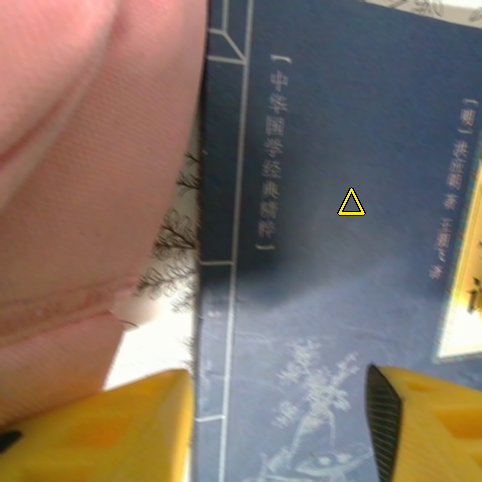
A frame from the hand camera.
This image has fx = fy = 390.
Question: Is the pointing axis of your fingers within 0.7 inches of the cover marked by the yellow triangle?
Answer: no

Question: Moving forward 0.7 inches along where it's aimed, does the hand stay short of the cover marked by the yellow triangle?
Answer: yes

